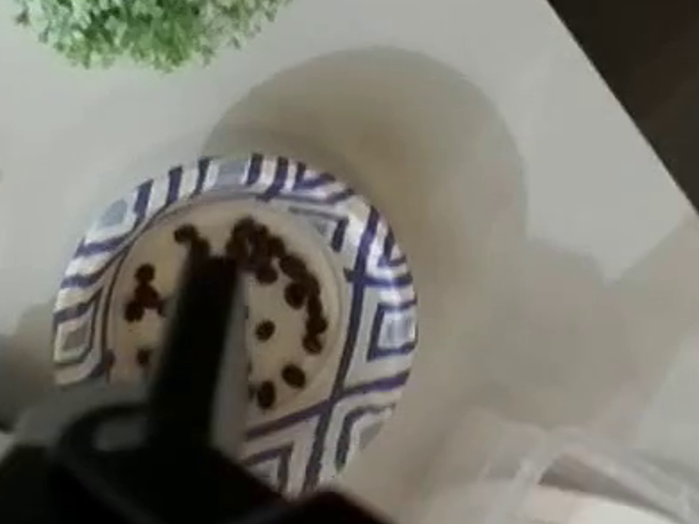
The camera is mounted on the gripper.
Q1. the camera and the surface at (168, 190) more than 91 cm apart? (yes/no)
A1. no

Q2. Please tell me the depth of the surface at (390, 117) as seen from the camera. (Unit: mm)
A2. I'd estimate 562 mm.

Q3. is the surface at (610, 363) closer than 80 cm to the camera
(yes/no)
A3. yes

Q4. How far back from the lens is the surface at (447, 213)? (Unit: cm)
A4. It's roughly 58 cm from the lens.

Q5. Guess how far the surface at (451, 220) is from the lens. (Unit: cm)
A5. Maybe 58 cm.

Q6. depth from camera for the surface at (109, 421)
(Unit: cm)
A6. It's roughly 12 cm from the lens.

